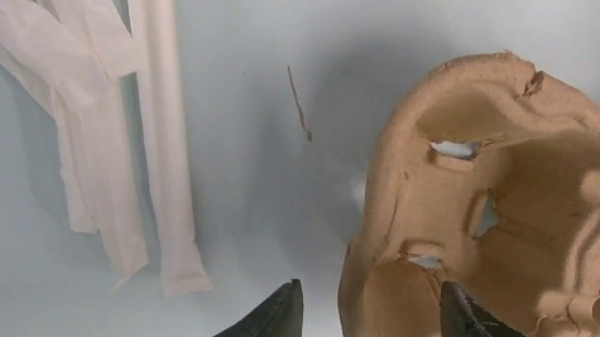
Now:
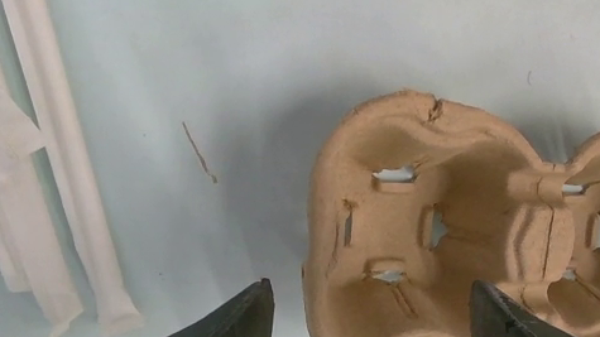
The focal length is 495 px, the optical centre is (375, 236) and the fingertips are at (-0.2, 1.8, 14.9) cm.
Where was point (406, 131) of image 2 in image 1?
[494, 103]
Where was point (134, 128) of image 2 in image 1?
[234, 64]
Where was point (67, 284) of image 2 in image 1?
[137, 231]
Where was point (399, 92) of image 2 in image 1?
[499, 55]
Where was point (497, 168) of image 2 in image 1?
[573, 162]
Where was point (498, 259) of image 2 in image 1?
[555, 265]
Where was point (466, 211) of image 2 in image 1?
[526, 204]
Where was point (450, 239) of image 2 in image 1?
[500, 231]
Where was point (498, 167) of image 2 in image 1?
[575, 161]
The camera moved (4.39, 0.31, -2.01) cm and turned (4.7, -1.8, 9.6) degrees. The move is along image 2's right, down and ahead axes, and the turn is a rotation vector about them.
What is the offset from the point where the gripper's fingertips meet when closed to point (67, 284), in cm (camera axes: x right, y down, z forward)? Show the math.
Same point in image 1: (137, 231)
Lens distortion: small
With the camera's turn undone = (137, 231) rotated by (-4.7, 1.8, -9.6) degrees = (160, 309)
Parallax in x = 160 - 67 = 93 px
Pixels from centre = 160 - 375 = -215 px
Depth = (focal length × move right - pixels from centre × move ahead) / parallax = (495 × 4.39 - (-215) × (-2.01)) / 93 = (2173.05 - 432.15) / 93 = 1740.9 / 93 = 18.7 cm
Right of the camera ≈ -11.8 cm
Down from the camera ≈ 1.8 cm
From the fingertips = (right, down, depth) - fingertips = (-11.8, 1.8, 18.7) - (-0.2, 1.8, 14.9) = (-11.6, 0.0, 3.8) cm
Between the fingers? no
